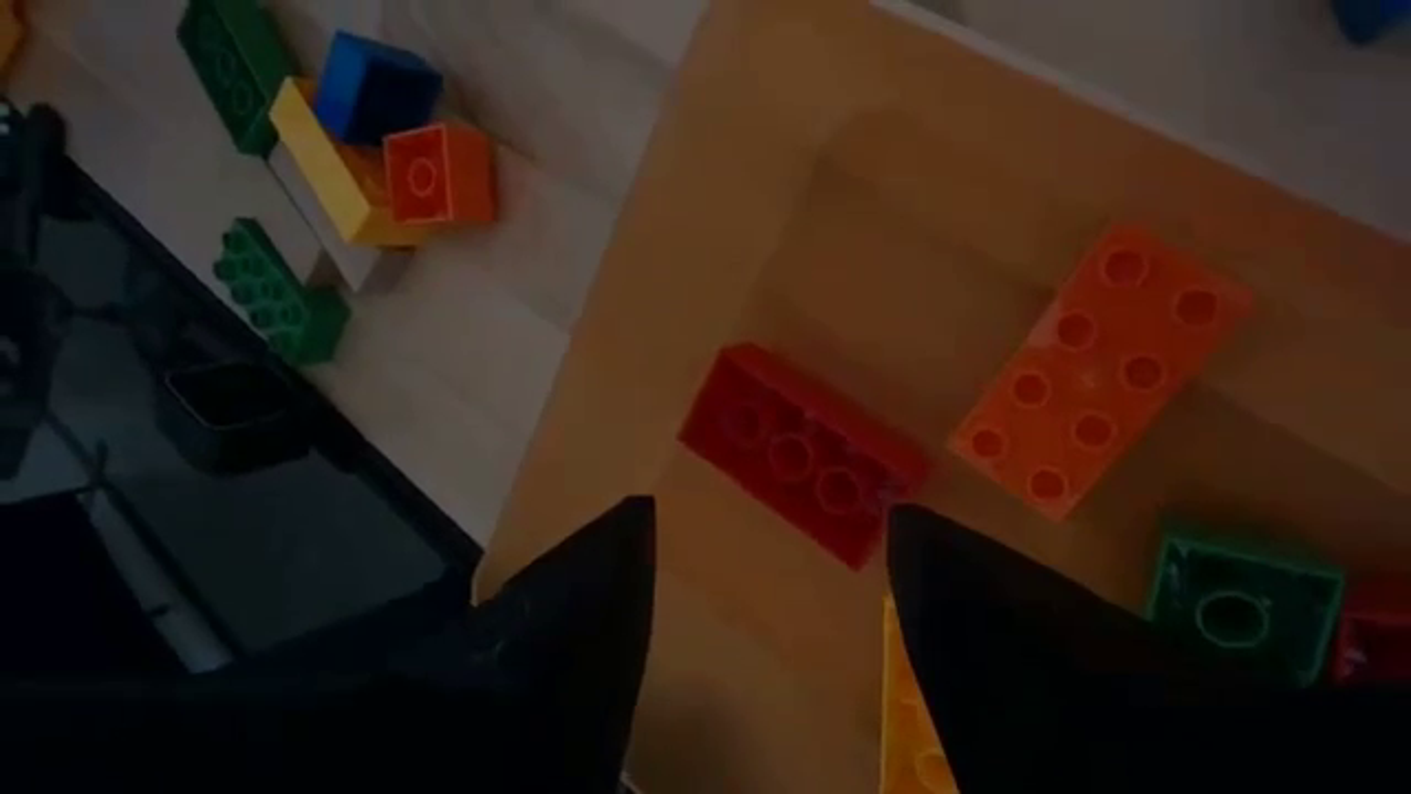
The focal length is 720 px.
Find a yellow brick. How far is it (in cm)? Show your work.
Location: (340, 166)
Edge pixels: (289, 81), (392, 245)
Size in pixels = √((392 − 289)² + (245 − 81)²) = 194 px
Real size ≈ 6.8 cm
Depth = focal length × real size ÷ size in pixels = 720 × 6.8 ÷ 194 = 25.2 cm
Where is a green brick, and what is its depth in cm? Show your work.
Location: (296, 316)
Edge pixels: (224, 250), (335, 347)
Size in pixels = √((335 − 224)² + (347 − 250)²) = 147 px
Real size ≈ 6.5 cm
Depth = focal length × real size ÷ size in pixels = 720 × 6.5 ÷ 147 = 31.8 cm
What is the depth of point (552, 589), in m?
0.07
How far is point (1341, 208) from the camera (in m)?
0.15
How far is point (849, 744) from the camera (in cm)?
22.9
